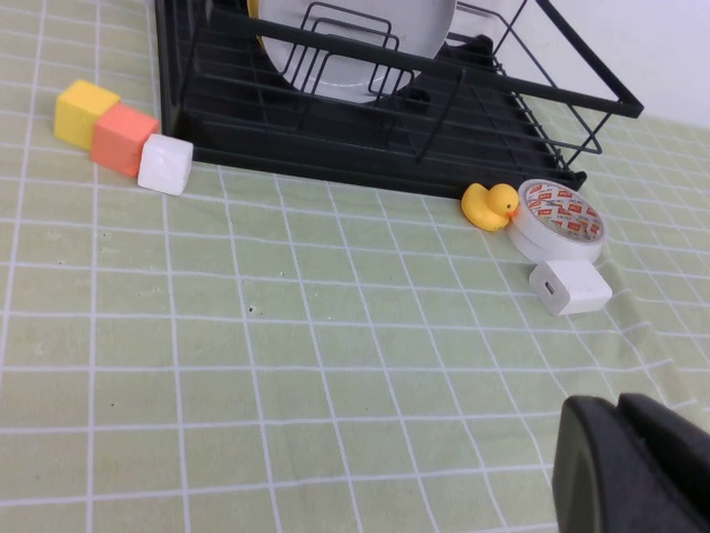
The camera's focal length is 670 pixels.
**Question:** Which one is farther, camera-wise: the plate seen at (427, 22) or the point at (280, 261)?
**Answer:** the plate seen at (427, 22)

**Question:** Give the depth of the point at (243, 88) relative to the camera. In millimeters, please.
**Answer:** 626 millimeters

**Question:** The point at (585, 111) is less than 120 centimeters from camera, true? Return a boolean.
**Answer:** true

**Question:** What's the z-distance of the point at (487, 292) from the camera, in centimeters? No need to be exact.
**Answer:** 57 centimeters

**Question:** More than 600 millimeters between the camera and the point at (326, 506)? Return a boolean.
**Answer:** false

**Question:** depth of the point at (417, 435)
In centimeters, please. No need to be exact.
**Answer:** 44 centimeters

